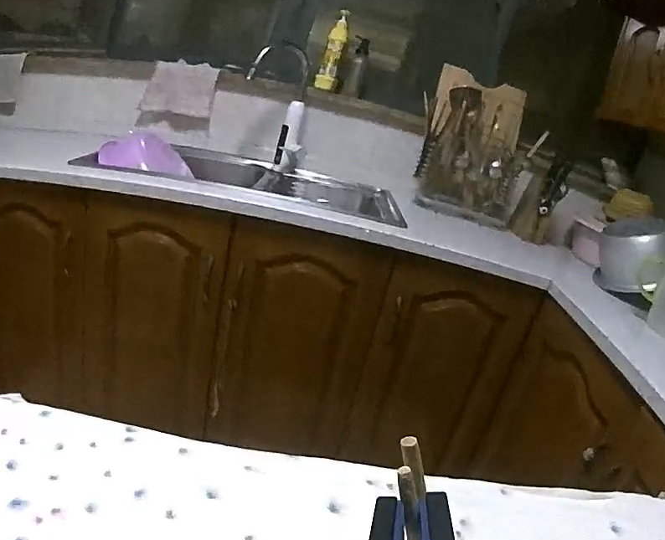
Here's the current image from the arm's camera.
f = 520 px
Has the point at (399, 358) got more than 2m of space between it and the camera? Answer yes or no. Answer: No
For this image, determine the depth of the point at (320, 64). Answer: 1.55m
Camera-to-point at (87, 261) range? Answer: 1.11m
If I'm looking through this camera, how far away is the point at (316, 146)? Answer: 1.56m
Give an estimate of the distance between the point at (87, 261) and the point at (365, 69). Answer: 1.02m
Depth to the point at (365, 69), please. Answer: 1.59m
